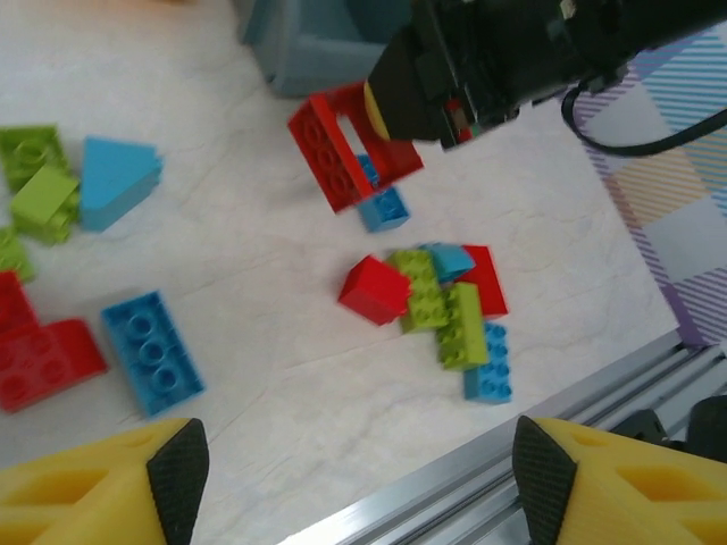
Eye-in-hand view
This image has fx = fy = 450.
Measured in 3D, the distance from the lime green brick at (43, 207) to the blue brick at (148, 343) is 9 cm.
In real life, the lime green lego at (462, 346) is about 7 cm long.
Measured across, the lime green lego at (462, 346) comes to 3 cm.
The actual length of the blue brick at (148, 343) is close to 6 cm.
